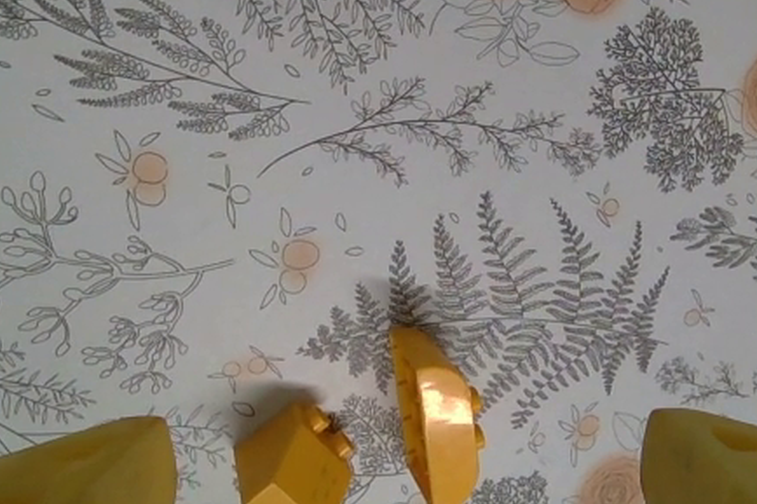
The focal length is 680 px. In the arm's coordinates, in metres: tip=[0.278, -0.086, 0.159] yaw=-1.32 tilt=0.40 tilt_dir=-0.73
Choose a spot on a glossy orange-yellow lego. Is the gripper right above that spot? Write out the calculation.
Glossy orange-yellow lego: pixel (442, 407)
Going straight down, the gripper lands at: (258, 205)
Offset right in the image ≈ 0.053 m
Offset up in the image ≈ -0.069 m
Image right, in the arm's axes = (cos(yaw), sin(yaw)) = (cos(-1.32), sin(-1.32)) = (0.248, -0.969)
Image up, in the arm's axes = (-sin(yaw), cos(yaw)) = (0.969, 0.248)
Move = offset right × image right + offset up × image up = 0.053 × (0.248, -0.969) + (-0.069) × (0.969, 0.248) = (-0.054, -0.068) m
Target = tip + move = (0.278, -0.086) + (-0.054, -0.068) = (0.224, -0.154) m
Length of the move = √((-0.054)² + (-0.068)²) = 0.087 m
Lined up (within 0.02 m)? 0.087 ≥ 0.02, so no
